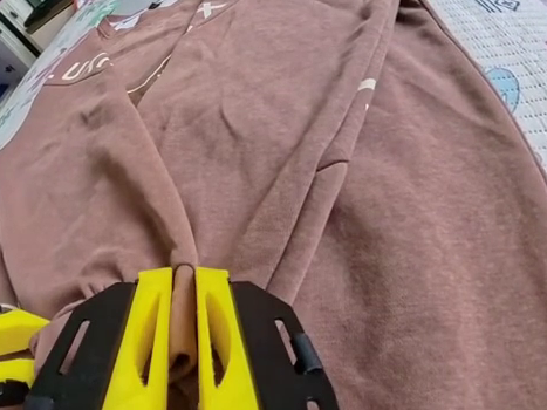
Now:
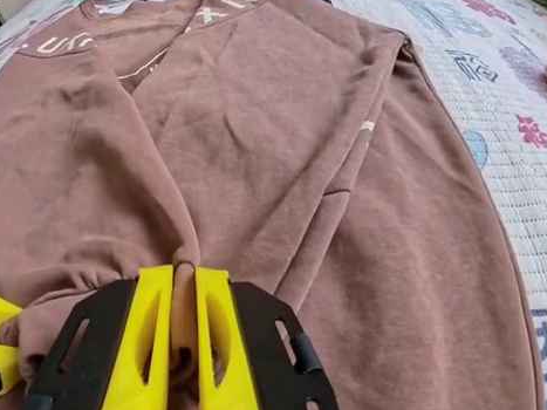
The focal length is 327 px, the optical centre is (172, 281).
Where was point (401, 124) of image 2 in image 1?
[411, 76]
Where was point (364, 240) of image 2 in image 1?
[366, 213]
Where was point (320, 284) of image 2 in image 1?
[320, 268]
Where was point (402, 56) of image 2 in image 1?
[407, 3]
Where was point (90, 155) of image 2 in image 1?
[103, 171]
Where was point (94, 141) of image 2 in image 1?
[103, 157]
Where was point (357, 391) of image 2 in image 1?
[363, 387]
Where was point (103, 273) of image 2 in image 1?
[107, 281]
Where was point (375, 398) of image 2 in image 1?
[382, 395]
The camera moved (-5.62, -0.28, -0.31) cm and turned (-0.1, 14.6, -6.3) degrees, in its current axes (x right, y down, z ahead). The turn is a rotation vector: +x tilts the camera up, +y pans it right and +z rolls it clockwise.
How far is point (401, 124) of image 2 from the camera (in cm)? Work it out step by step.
Same point in image 1: (411, 76)
Lens distortion: too large to triangulate
Estimated depth ~ 24.4 cm
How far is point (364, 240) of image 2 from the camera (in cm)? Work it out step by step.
Same point in image 1: (366, 213)
Lens distortion: too large to triangulate
Estimated depth ~ 19.5 cm
